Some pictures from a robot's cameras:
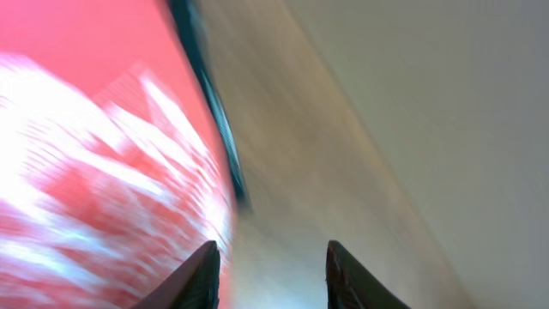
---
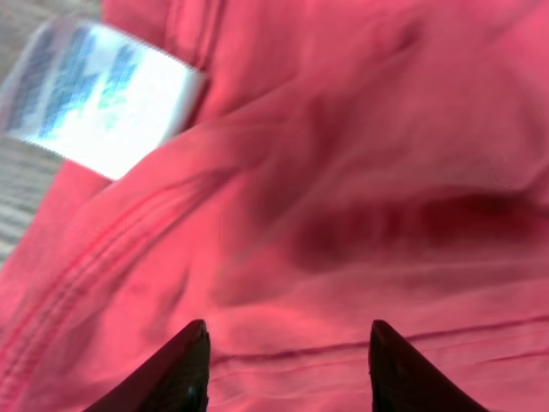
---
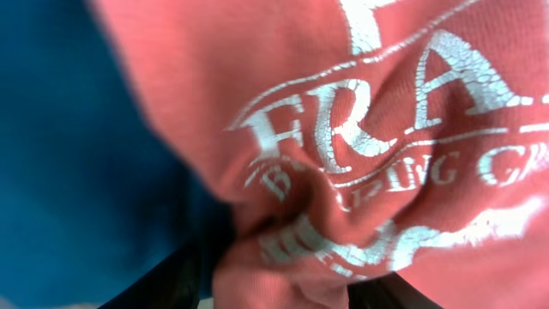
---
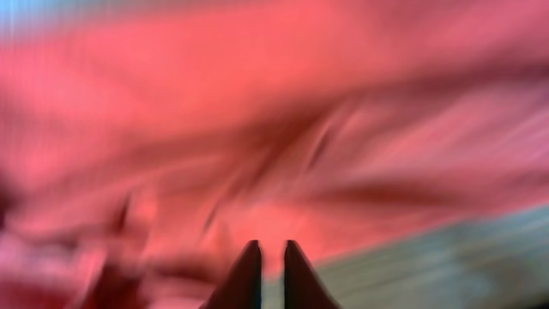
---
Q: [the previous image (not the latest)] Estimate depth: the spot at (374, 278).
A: Approx. 2.7 inches.
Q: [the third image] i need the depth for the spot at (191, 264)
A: Approx. 3.3 inches.
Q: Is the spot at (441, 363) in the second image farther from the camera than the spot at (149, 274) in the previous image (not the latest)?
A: Yep.
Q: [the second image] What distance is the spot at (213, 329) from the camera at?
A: Approx. 5.0 inches.
